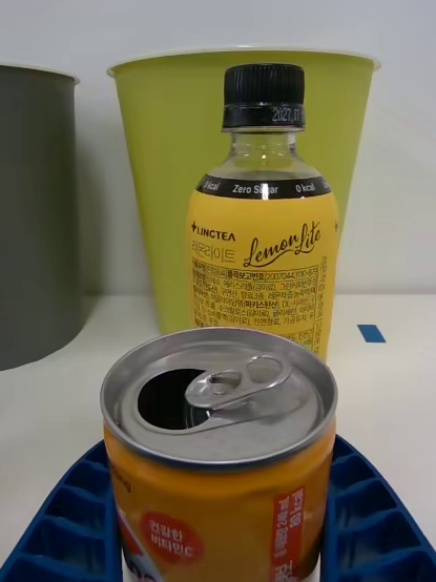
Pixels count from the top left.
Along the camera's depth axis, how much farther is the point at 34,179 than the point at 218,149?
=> 4.7 centimeters
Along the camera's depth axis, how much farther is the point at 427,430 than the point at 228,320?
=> 11.0 centimeters
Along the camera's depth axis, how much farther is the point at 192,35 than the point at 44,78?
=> 9.8 centimeters
